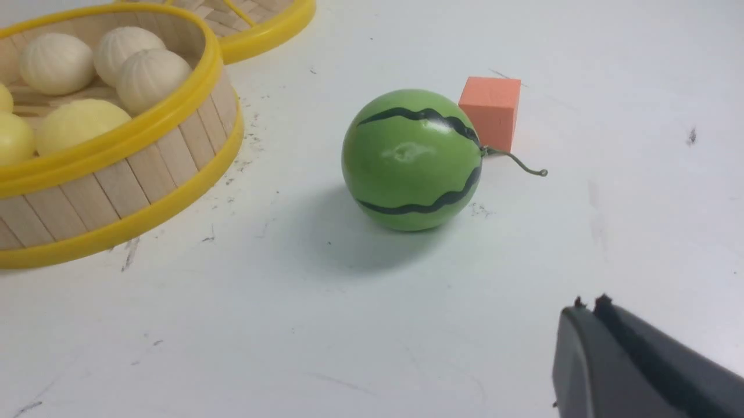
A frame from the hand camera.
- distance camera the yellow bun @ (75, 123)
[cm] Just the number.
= 30.8
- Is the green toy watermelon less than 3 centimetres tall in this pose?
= Nope
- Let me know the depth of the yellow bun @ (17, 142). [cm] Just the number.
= 31.4
